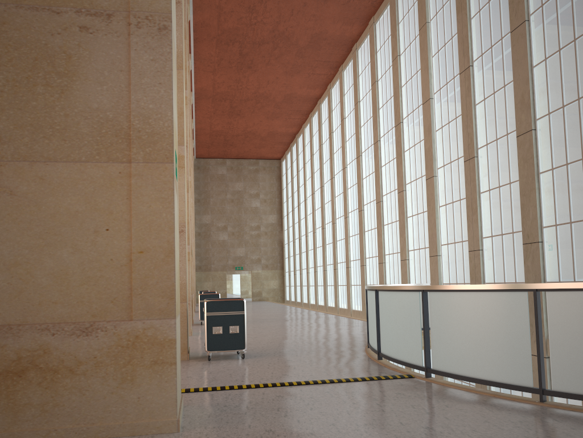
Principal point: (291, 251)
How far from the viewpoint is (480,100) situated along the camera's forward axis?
18.7 metres

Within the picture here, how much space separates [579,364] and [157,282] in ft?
19.5

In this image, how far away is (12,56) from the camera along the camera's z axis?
6.50 meters

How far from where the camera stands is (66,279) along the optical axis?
643 cm

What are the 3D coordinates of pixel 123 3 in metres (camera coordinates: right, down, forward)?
(-2.27, -3.35, 6.80)

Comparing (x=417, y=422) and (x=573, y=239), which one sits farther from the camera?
(x=573, y=239)

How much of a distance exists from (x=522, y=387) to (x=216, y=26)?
28.4m

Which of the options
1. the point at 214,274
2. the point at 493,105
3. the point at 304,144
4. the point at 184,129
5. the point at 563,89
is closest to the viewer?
the point at 184,129

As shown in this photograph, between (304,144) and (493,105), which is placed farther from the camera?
(304,144)

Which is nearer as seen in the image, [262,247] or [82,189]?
[82,189]

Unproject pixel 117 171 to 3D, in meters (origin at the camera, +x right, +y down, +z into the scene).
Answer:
(-2.29, -1.06, 6.64)

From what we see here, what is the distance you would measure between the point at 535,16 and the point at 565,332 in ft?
41.0

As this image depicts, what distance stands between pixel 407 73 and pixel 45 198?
73.1 feet

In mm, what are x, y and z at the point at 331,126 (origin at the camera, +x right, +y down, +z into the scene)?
(3093, -9632, 38829)

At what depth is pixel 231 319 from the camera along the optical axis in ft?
42.1

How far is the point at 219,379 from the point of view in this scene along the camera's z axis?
1012cm

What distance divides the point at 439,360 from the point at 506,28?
13184 millimetres

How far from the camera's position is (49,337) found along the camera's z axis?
6.32 metres

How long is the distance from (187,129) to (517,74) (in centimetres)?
1206

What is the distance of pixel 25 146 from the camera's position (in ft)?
21.2

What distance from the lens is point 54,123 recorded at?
6.54 meters

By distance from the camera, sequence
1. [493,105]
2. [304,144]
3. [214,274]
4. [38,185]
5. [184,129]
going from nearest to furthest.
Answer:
[38,185]
[184,129]
[493,105]
[304,144]
[214,274]

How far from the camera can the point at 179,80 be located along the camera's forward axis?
44.1 ft
